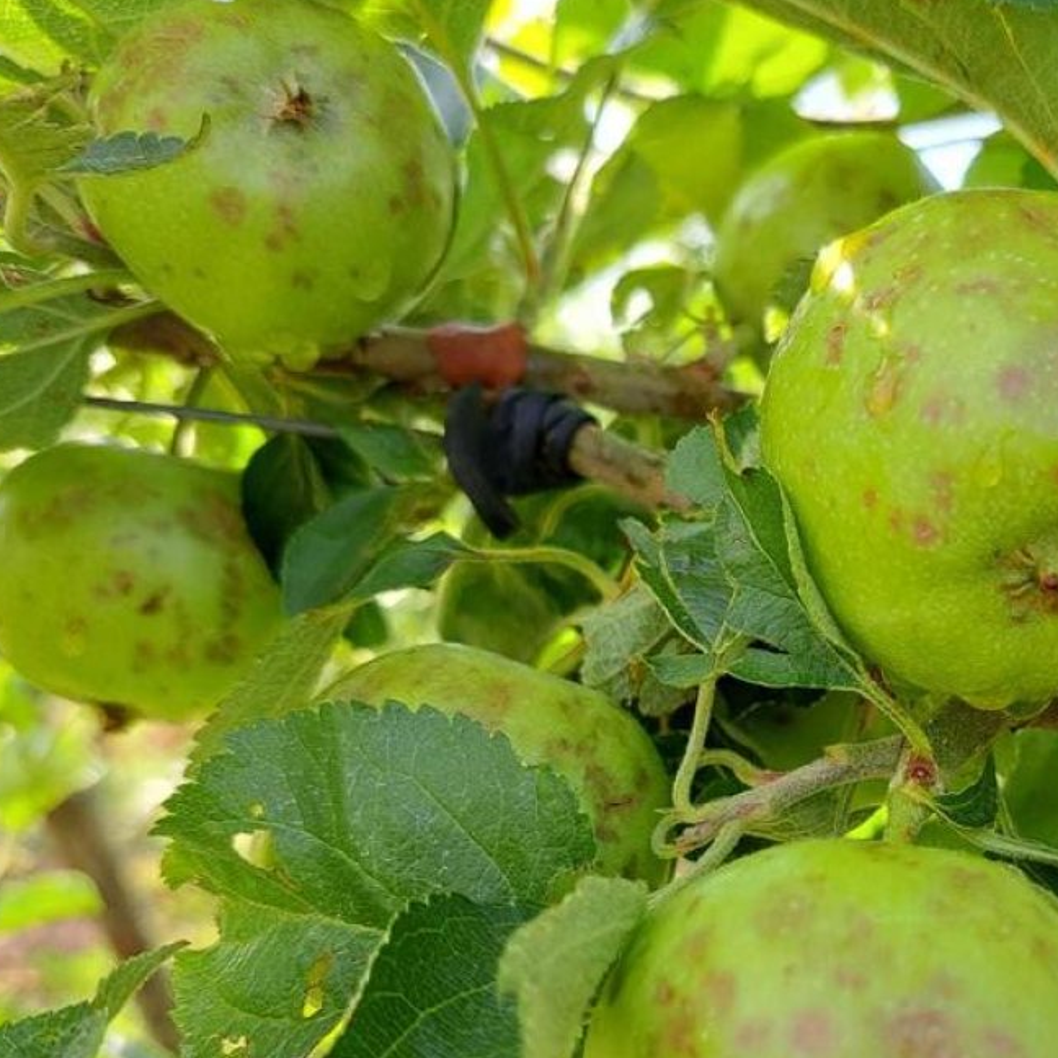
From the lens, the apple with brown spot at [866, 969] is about 33.3 cm away.
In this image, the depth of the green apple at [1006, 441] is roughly 35.5 cm.
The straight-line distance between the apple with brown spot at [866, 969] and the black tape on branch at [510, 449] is 19.3 cm.
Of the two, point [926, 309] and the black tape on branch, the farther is the black tape on branch.
